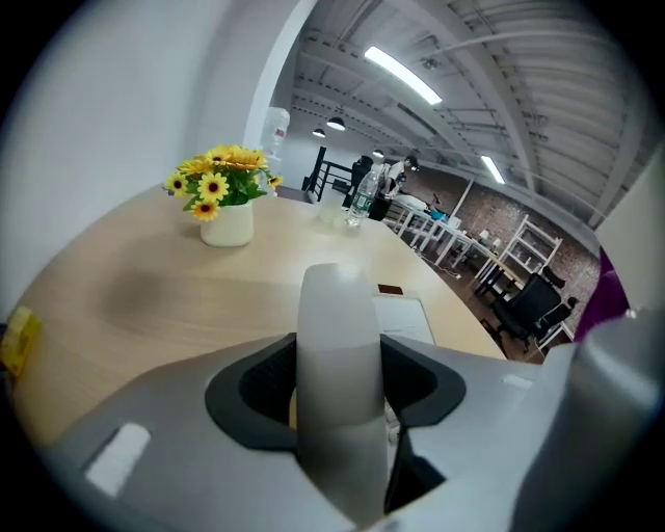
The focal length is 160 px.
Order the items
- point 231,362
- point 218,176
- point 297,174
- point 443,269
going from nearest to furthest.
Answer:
point 231,362
point 218,176
point 443,269
point 297,174

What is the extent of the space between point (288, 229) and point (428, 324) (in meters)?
0.360

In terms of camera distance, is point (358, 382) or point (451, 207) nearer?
point (358, 382)

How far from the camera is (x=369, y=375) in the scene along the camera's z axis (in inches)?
2.80

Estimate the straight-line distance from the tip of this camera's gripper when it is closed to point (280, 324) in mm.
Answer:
102

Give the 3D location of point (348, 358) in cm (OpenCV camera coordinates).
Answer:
(0.8, 5.1, 7.5)

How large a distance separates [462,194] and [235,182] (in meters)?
5.859

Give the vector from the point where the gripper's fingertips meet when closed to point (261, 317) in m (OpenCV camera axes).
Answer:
(-0.096, 0.015, 0.068)

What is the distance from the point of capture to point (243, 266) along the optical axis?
0.769 ft

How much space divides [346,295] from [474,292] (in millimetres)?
4000

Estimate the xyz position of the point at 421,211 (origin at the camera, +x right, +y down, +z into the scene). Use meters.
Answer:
(1.785, -1.034, 2.858)

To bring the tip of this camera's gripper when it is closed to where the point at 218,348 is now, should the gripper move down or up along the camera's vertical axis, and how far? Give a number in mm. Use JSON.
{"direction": "down", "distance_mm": 36}

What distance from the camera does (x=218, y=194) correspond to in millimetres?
162

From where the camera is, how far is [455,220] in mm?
2808

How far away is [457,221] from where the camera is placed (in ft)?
9.077

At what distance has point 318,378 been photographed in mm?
69

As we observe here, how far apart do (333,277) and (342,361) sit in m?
0.051

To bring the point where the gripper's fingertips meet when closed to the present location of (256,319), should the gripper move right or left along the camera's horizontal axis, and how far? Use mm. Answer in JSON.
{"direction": "left", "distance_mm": 101}

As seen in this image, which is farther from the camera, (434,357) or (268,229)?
(268,229)

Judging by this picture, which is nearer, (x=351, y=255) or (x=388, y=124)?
(x=351, y=255)

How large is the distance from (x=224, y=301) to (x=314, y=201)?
3688mm

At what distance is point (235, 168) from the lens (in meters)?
0.189

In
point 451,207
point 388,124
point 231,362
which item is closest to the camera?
point 231,362

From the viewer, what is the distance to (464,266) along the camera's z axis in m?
3.937

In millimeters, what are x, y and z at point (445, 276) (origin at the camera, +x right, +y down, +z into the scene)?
(2244, 292, 2752)

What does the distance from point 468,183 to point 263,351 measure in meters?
6.056

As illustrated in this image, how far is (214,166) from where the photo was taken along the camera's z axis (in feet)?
0.540
